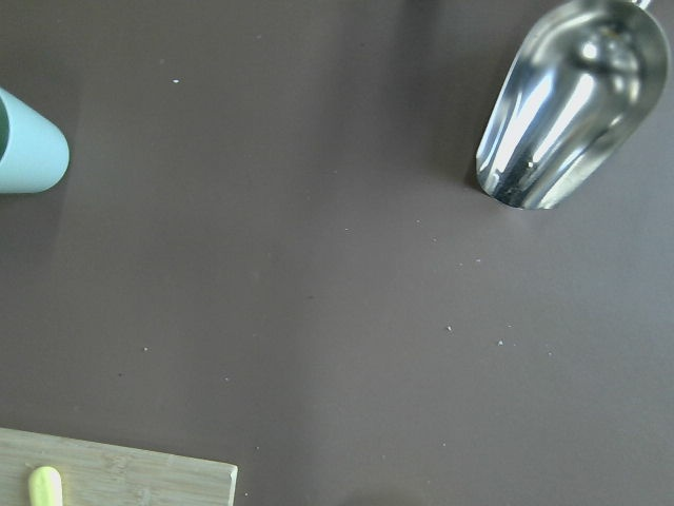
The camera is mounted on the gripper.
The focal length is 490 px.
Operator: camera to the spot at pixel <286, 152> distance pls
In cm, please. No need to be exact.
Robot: 36
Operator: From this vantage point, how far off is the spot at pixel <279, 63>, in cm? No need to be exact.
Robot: 36
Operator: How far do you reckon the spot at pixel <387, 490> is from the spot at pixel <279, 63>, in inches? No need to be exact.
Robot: 13
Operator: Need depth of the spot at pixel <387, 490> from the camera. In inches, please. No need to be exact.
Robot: 14
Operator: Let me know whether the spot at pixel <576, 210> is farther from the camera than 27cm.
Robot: Yes.
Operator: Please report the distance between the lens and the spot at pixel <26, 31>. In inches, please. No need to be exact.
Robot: 14
